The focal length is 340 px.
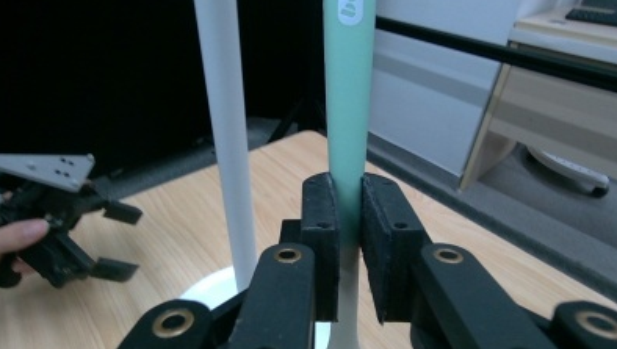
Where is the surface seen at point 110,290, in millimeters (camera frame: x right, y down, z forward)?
(-232, 136, 402)

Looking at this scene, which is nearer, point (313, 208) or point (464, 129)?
point (313, 208)

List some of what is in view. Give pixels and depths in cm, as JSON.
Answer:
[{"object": "teal handle", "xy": [349, 94], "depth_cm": 8.7}]

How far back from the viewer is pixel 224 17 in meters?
0.156

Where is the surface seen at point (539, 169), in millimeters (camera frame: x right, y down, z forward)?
(1229, -25, 1767)

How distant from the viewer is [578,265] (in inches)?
48.50

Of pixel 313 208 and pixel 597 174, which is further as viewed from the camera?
pixel 597 174

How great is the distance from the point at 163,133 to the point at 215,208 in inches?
48.51

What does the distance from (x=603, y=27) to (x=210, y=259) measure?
145.4 cm

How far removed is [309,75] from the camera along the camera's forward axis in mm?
1526

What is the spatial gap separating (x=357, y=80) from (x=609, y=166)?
1483 mm

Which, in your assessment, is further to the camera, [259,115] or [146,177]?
[259,115]

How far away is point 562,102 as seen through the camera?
118.3 cm

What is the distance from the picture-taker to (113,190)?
5.075 ft

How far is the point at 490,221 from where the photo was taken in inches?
55.92

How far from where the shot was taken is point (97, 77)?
1312mm

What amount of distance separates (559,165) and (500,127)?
1.624ft

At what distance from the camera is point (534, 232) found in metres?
1.372
